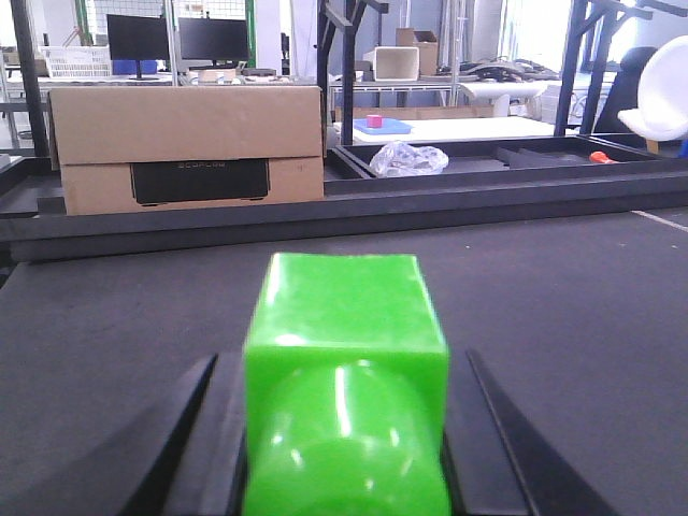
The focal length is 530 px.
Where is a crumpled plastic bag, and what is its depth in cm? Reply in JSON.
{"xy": [409, 160], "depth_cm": 178.7}
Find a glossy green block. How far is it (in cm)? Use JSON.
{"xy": [344, 311], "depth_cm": 9.7}
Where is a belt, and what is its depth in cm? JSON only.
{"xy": [560, 281], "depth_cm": 85.9}
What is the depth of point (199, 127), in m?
0.928
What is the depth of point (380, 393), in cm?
8.3
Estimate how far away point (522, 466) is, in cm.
8.0
